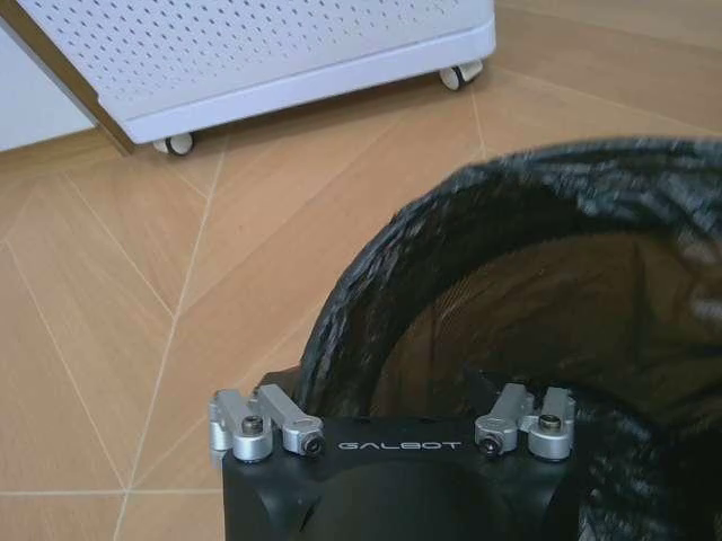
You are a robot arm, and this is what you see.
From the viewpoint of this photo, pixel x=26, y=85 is 26 in away.
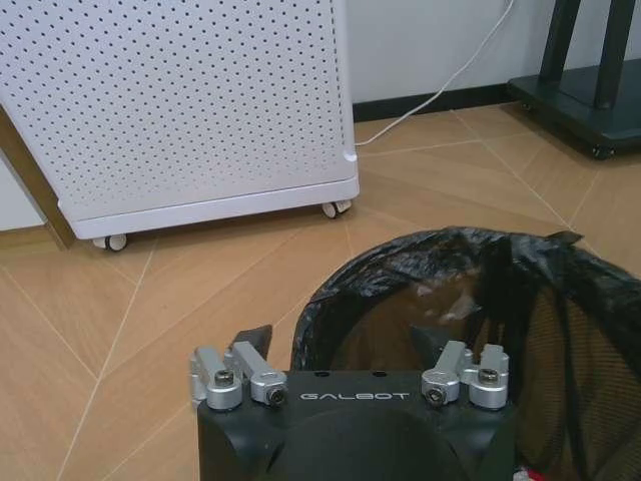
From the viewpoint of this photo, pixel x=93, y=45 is 22 in away.
